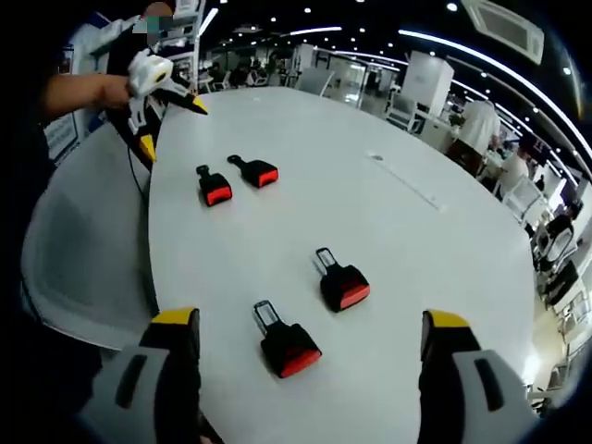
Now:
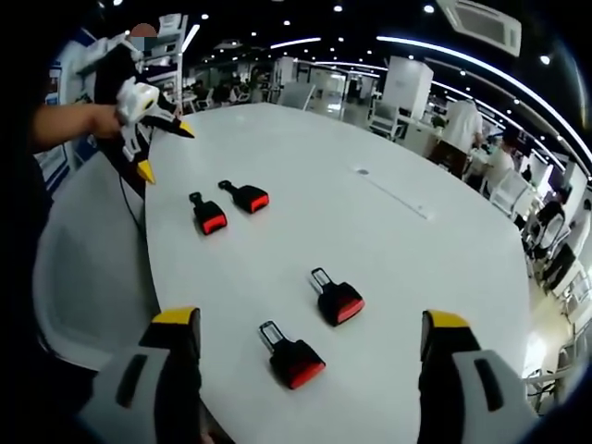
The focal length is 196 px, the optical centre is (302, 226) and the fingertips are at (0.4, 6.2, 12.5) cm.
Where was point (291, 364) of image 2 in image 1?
[284, 350]
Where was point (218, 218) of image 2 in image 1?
[223, 190]
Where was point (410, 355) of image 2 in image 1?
[410, 352]
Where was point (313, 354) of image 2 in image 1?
[309, 341]
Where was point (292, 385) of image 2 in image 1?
[283, 373]
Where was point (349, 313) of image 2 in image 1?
[353, 299]
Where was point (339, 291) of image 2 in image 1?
[343, 275]
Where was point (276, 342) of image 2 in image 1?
[270, 324]
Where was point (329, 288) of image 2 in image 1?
[334, 270]
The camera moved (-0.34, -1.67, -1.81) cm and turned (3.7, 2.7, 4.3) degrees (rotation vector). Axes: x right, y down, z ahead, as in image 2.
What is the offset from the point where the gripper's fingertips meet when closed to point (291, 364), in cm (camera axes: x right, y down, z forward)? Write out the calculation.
Match in image 1: (284, 350)
Lens distortion: too large to triangulate
Depth ≈ 16.9 cm
Right of the camera ≈ -1.1 cm
Down from the camera ≈ 14.7 cm
From the fingertips = (right, down, depth) - fingertips = (-1.1, 14.7, 16.9) - (0.4, 6.2, 12.5) = (-1.5, 8.5, 4.4) cm
Between the fingers? no
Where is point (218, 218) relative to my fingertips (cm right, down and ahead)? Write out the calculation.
Match in image 1: (223, 190)
Lens distortion: small
Without the rotation = (223, 190) rotated by (-3.7, -2.7, -4.3) degrees = (211, 209)
Disparity in y = 209 - 218 = -9 px, too small to triangulate
Depth ≈ 32.3 cm
Right of the camera ≈ -14.8 cm
Down from the camera ≈ -1.3 cm
From the fingertips = (right, down, depth) - fingertips = (-14.8, -1.3, 32.3) - (0.4, 6.2, 12.5) = (-15.2, -7.5, 19.8) cm
Between the fingers? no
